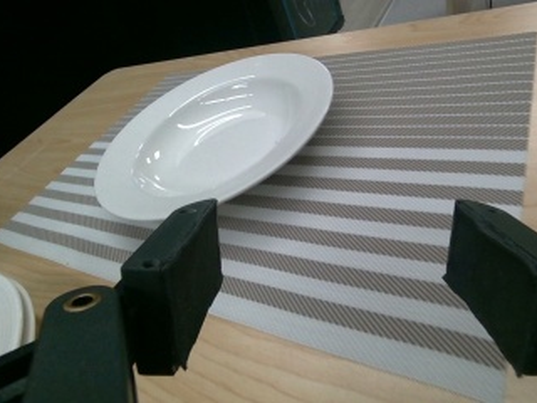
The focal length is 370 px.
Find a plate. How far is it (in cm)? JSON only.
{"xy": [220, 131], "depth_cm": 34.7}
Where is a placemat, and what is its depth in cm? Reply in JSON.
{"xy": [333, 232], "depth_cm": 22.7}
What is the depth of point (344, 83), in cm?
34.4
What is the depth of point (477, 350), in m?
0.158
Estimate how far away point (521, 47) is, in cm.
28.7
